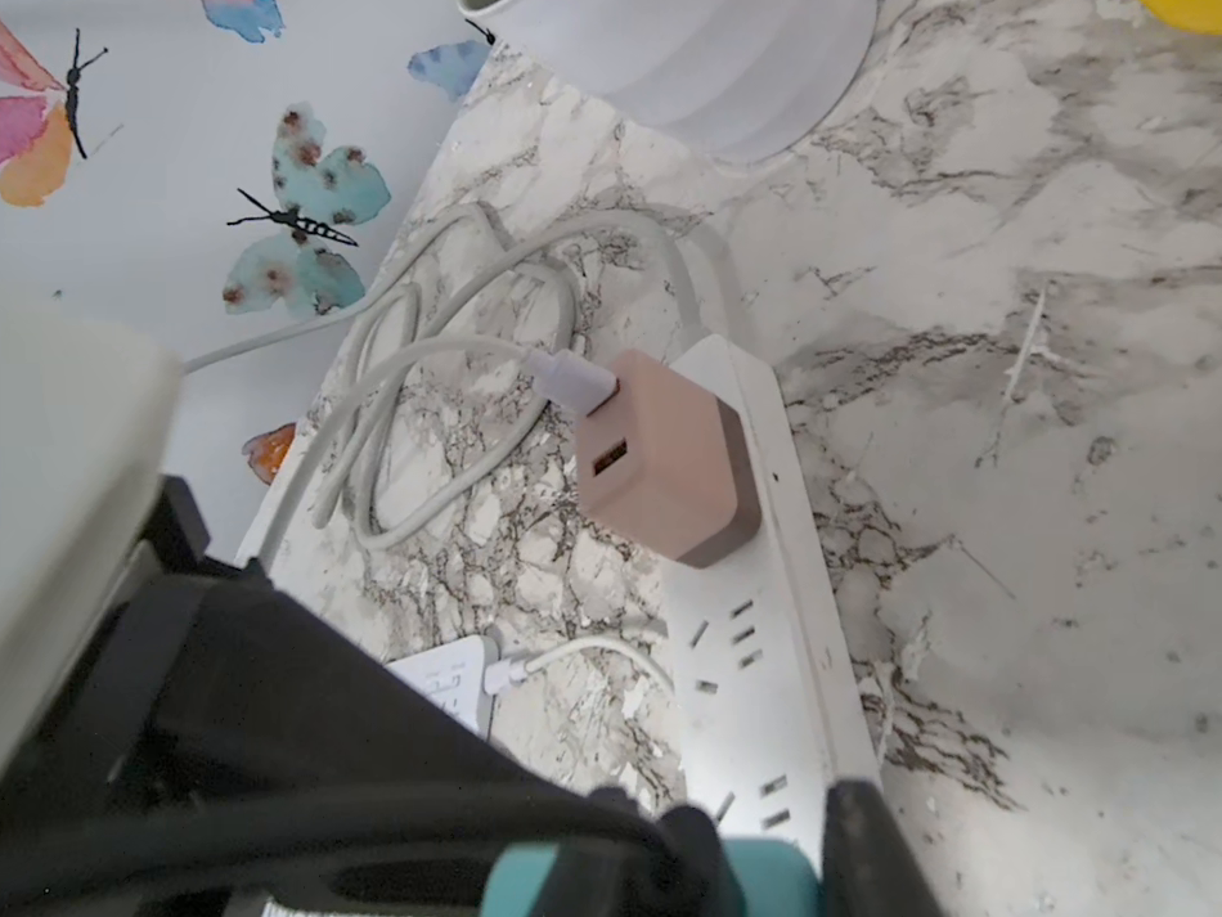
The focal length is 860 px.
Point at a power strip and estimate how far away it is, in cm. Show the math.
Position in the image: (756, 651)
Opposite edges: (667, 623), (831, 586)
Size in the image = sqrt((831 - 667)**2 + (623 - 586)**2) = 168 px
Actual size ~ 4.6 cm
Distance = focal length * actual size / size in the image = 860 * 4.6 / 168 = 23.5 cm
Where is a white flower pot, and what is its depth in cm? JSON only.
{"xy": [696, 8], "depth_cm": 27.4}
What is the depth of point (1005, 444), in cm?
22.0
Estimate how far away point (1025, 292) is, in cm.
23.5
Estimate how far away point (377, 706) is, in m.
0.101
